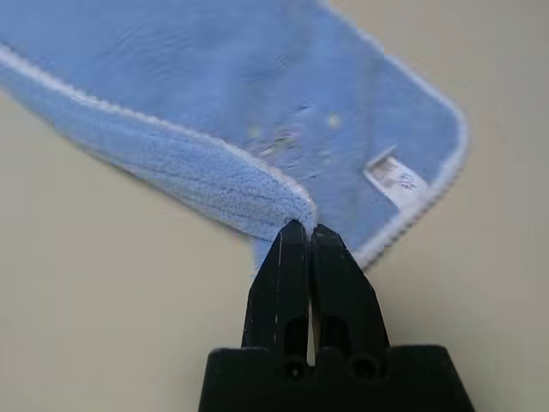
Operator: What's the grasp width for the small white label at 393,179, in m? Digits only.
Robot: 0.032
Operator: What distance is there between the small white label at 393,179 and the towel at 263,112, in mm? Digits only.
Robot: 79
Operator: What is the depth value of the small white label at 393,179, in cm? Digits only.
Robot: 18.1
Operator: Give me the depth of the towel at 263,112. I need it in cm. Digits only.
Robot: 17.9
